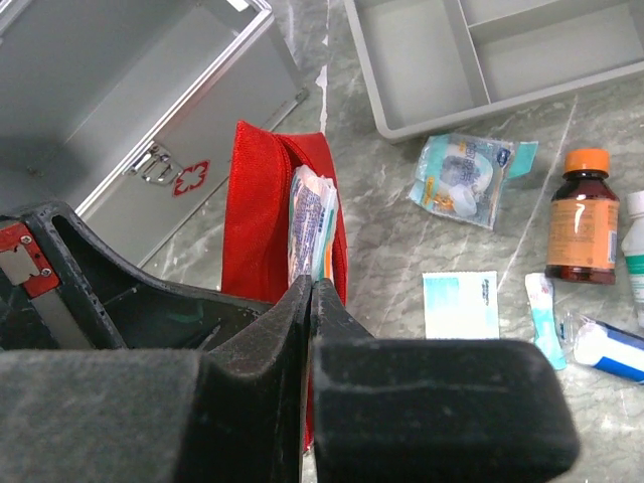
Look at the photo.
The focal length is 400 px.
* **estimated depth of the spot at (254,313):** 19.6 cm
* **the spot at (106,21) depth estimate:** 33.5 cm
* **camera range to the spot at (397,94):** 34.7 cm
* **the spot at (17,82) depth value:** 31.9 cm
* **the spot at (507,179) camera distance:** 32.4 cm
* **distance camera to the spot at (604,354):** 28.1 cm
